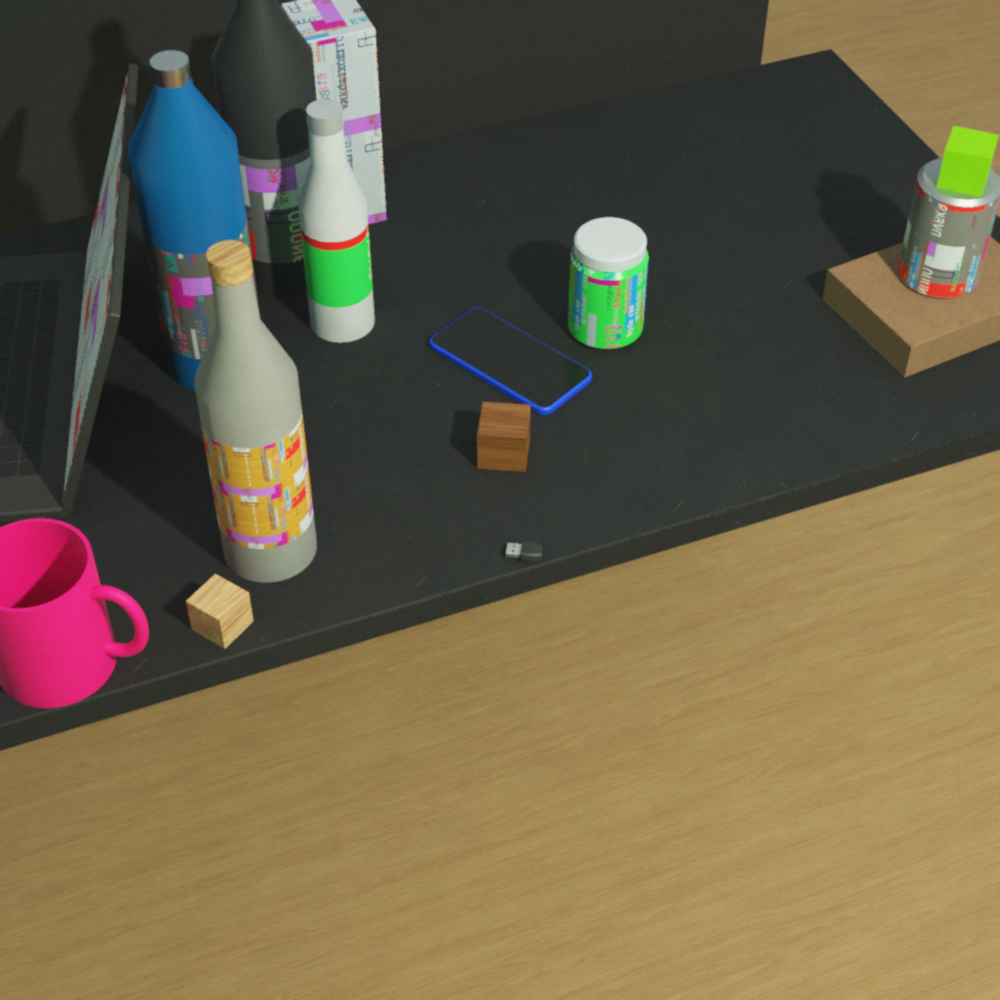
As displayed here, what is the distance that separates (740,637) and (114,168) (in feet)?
4.183

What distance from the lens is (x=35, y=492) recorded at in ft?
4.647

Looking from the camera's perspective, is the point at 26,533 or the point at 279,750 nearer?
the point at 26,533

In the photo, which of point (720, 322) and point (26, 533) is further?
point (720, 322)

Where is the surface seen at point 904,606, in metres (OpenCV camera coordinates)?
(0.589, 0.155, 2.469)

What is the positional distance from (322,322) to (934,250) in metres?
0.556

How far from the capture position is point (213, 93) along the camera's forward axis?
73.04 inches

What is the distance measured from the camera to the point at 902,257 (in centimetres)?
155.9

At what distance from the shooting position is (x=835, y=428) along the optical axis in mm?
1488

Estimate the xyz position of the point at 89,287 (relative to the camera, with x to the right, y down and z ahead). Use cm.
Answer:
(-36.7, -19.0, 151.6)

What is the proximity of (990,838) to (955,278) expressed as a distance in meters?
0.946

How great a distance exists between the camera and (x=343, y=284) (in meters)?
1.521

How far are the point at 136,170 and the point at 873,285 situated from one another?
26.47 inches

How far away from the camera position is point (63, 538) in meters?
1.266

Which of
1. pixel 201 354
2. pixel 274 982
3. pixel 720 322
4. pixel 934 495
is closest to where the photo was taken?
pixel 201 354

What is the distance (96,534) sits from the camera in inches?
55.10

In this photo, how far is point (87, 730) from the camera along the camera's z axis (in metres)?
2.313
